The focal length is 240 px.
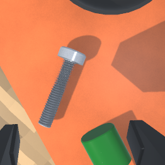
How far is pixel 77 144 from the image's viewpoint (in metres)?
0.22

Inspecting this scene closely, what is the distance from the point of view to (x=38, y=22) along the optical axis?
21.0 cm

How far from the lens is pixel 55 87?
201 mm

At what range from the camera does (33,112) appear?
0.21 m

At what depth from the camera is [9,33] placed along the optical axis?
8.17 inches
